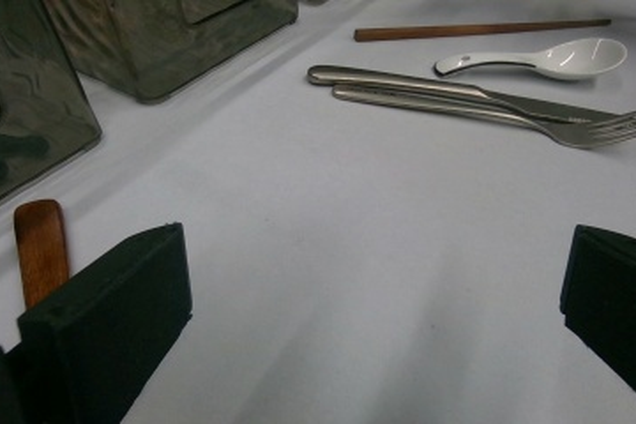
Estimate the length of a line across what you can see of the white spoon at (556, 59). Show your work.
Real span ≈ 12.4 cm
Endpoints: (444, 59), (624, 59)
Span in the image = 624 − 444 = 180 px
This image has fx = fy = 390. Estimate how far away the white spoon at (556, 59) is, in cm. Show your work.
Distance = focal length × real span / span in the image = 390 × 12.4 / 180 = 26.9 cm
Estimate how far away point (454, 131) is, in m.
0.226
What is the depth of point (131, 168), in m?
0.182
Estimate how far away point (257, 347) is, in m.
0.133
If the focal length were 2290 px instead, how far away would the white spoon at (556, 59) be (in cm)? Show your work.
Distance = focal length × real span / span in the image = 2290 × 12.4 / 180 = 157.8 cm
